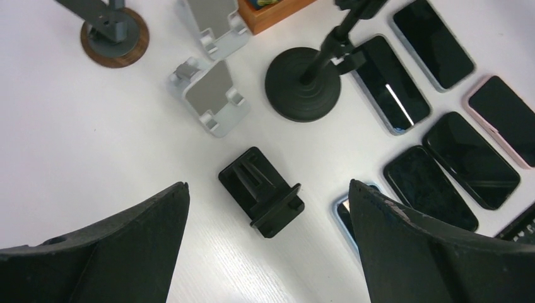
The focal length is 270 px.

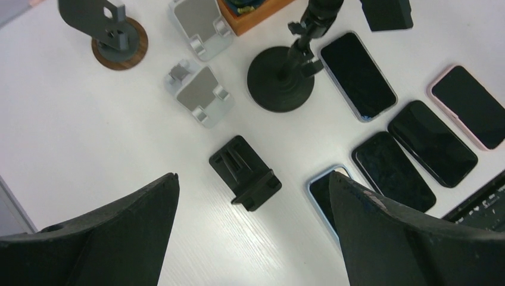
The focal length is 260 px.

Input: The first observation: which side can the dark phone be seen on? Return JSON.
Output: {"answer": "right"}
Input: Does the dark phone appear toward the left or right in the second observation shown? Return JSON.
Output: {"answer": "right"}
